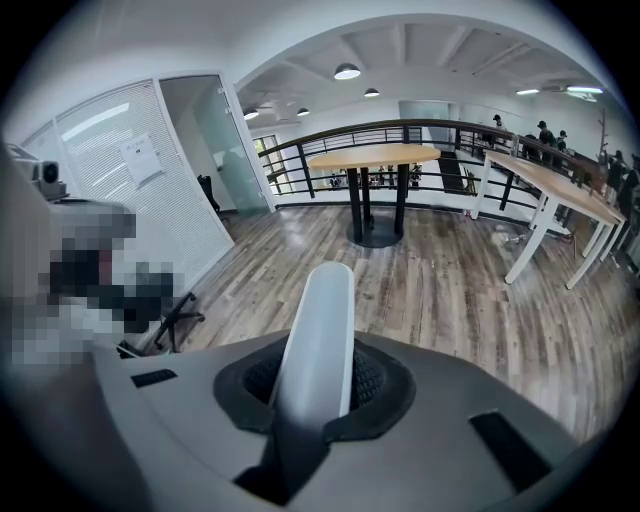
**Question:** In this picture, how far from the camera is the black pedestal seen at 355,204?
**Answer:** The distance between the camera and the black pedestal seen at 355,204 comes out to 1.10 m.

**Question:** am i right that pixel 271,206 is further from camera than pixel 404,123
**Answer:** yes

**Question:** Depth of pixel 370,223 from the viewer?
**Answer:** In this image, the depth of pixel 370,223 is roughly 1.47 m.

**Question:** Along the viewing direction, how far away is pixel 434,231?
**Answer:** From where the picture was taken, pixel 434,231 is about 1.22 m away.

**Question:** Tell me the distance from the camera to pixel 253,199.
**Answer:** The camera depth at pixel 253,199 is 2.47 m.

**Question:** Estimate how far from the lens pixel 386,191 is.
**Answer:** The range from the camera to pixel 386,191 is 1.87 m.

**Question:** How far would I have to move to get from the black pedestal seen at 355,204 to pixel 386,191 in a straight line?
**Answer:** A straight line from the black pedestal seen at 355,204 to pixel 386,191 would be 1.11 m long.

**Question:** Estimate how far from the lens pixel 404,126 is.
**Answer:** The estimated depth of pixel 404,126 from the camera is 1.14 m.

